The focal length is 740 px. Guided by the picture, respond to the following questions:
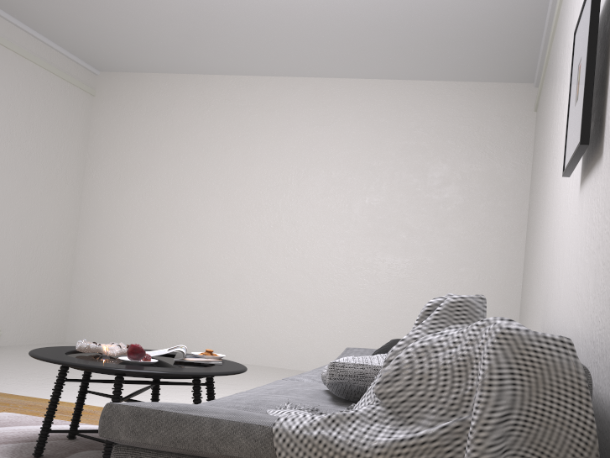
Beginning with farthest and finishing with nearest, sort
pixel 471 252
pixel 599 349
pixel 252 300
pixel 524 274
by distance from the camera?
pixel 252 300 > pixel 471 252 > pixel 524 274 > pixel 599 349

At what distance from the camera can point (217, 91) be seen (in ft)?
28.1

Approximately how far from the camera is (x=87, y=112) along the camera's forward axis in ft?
29.0

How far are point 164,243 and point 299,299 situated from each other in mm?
1720

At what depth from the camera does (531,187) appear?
7.28 m

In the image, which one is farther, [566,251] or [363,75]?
[363,75]

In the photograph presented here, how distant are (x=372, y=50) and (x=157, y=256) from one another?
3355 mm

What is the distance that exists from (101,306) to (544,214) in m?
5.48

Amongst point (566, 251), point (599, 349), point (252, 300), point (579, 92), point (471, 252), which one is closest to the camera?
point (599, 349)

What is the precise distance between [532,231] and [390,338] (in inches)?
82.9

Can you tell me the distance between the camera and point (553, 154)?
15.0ft

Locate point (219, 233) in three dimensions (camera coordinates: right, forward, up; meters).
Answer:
(-0.96, 8.37, -0.05)

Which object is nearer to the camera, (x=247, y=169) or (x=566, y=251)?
(x=566, y=251)

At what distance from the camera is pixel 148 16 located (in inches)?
273

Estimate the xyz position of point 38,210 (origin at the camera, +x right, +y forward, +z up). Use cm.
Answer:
(-285, 801, 19)

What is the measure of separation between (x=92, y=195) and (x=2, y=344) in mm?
2076

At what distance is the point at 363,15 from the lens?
639 cm

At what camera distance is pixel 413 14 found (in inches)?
246

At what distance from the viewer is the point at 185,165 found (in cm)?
856

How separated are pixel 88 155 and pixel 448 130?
4.20m

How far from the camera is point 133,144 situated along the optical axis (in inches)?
344

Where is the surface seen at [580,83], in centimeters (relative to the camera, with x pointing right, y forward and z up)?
(94, 254, 49)
